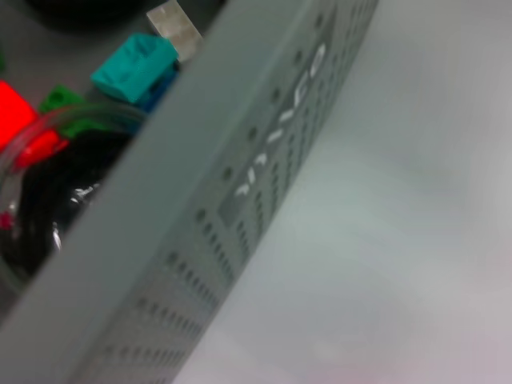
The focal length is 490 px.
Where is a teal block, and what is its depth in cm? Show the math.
Location: (142, 59)
Opposite edges: (108, 94), (164, 38)
Size in pixels = sqrt((164 - 108)**2 + (94 - 38)**2) = 79 px
Physical size ~ 3.6 cm
Depth = focal length * physical size / size in pixels = 490 * 3.6 / 79 = 22.3 cm
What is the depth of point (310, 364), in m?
0.20
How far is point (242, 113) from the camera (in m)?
0.06
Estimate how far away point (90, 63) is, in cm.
24.4
